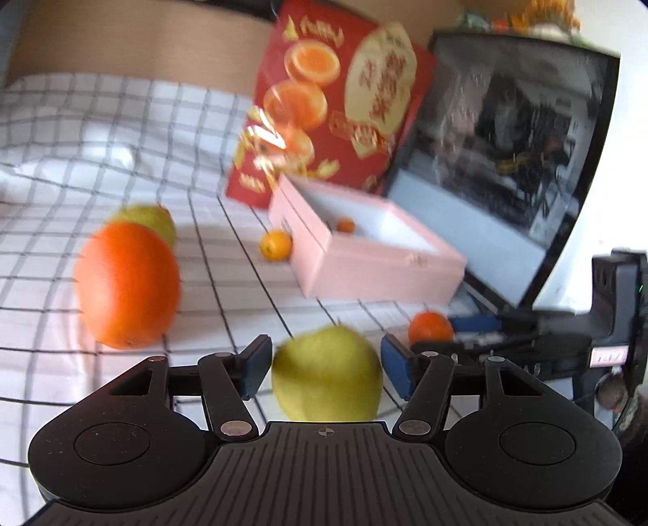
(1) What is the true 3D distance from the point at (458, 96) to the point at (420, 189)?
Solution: 18.3 cm
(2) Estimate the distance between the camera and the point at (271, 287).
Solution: 28.2 cm
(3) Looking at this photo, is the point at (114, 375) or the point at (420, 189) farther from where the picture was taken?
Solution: the point at (420, 189)
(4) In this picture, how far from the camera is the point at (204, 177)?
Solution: 42.5 cm
